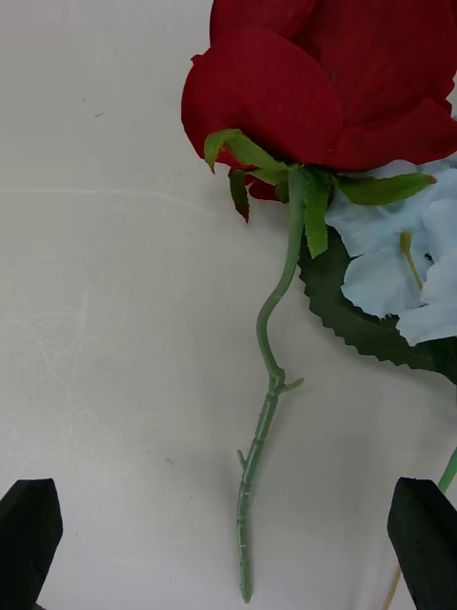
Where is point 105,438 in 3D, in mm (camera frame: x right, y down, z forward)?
(-69, 76, 212)

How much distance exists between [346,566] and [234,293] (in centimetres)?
17.8

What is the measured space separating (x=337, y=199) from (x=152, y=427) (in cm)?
15.1

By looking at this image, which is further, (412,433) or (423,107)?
(412,433)

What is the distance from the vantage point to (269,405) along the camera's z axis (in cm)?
19.6

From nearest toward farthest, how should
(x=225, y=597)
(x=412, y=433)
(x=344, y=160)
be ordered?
(x=344, y=160) < (x=412, y=433) < (x=225, y=597)

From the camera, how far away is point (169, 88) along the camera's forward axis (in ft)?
0.53

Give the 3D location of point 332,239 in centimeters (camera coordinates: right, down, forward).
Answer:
(4.5, -2.8, 15.7)

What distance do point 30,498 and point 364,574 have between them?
8.30 inches

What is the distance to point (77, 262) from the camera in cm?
18.7

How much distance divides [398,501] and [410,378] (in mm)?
99

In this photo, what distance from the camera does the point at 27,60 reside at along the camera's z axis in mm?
165

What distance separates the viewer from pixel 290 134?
0.11 metres

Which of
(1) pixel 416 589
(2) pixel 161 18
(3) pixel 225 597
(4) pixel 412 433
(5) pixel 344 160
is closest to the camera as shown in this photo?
(1) pixel 416 589

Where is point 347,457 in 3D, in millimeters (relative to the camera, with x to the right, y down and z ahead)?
(65, 82, 200)

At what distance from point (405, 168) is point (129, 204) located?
118 millimetres

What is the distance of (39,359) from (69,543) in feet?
0.42

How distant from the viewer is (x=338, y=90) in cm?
10.2

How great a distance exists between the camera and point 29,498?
0.10 m

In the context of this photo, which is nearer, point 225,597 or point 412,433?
point 412,433

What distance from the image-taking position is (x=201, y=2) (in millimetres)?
153

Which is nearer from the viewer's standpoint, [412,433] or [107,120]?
[107,120]

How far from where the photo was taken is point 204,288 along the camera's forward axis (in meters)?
0.18
